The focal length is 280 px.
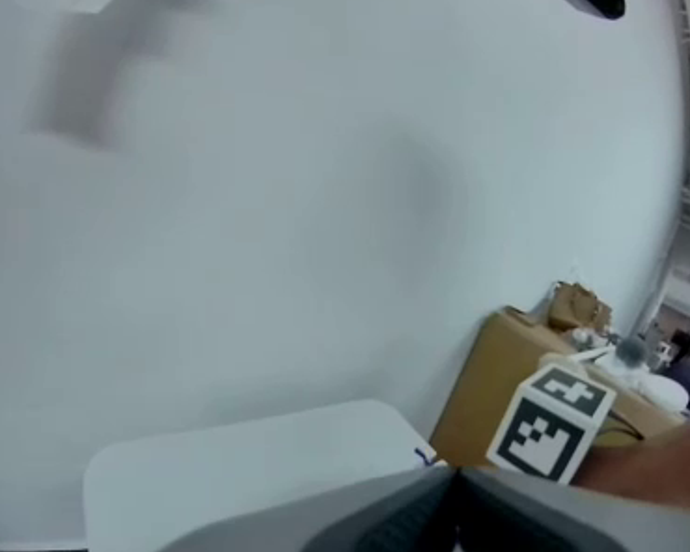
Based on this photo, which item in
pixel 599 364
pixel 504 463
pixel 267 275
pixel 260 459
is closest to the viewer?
pixel 504 463

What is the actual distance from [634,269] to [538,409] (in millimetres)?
2337

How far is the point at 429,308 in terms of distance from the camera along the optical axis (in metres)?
0.577

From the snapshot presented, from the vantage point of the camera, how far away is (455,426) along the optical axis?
68.9 centimetres

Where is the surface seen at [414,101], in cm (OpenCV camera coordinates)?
(9.1, -27.8, 41.1)

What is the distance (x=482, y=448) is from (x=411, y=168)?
27.65 inches

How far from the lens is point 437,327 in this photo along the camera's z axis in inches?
23.85

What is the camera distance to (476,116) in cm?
46.0

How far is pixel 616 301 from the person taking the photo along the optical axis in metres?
1.342

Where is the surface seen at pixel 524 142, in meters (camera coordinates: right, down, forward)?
(0.377, -0.325, 0.528)

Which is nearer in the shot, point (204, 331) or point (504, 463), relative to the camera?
point (504, 463)

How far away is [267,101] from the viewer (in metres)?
0.343

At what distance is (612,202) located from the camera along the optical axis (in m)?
0.830

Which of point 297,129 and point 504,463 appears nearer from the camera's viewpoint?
point 504,463

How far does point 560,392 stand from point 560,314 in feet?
2.609

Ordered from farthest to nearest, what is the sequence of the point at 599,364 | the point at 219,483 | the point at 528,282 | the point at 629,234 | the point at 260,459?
the point at 629,234, the point at 528,282, the point at 599,364, the point at 260,459, the point at 219,483

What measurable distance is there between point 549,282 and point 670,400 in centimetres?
58.2

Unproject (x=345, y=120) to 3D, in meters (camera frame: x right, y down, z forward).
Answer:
(-0.009, -0.216, 0.387)

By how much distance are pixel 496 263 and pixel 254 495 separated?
661 millimetres

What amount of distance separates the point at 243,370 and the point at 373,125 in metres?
0.414

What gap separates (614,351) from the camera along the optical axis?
18.57 inches

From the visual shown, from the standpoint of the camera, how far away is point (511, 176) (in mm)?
545

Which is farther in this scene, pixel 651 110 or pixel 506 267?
pixel 651 110
